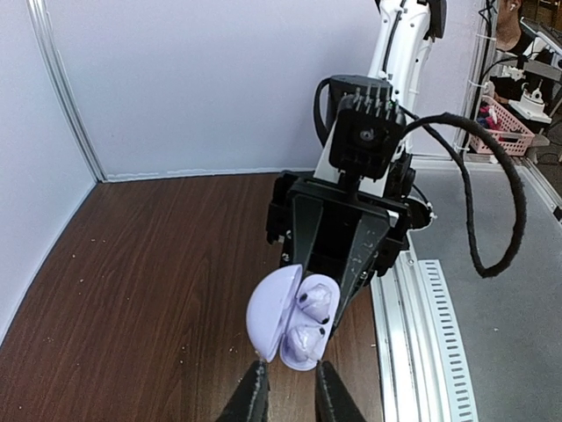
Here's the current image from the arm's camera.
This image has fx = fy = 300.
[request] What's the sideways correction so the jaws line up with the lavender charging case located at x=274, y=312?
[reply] 0.8 centimetres to the left
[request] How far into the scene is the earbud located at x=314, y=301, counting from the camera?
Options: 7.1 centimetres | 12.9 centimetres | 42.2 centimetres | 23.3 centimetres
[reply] 12.9 centimetres
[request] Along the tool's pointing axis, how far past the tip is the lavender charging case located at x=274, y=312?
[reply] 3.2 centimetres
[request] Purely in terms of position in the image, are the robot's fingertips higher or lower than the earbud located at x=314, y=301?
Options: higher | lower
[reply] lower
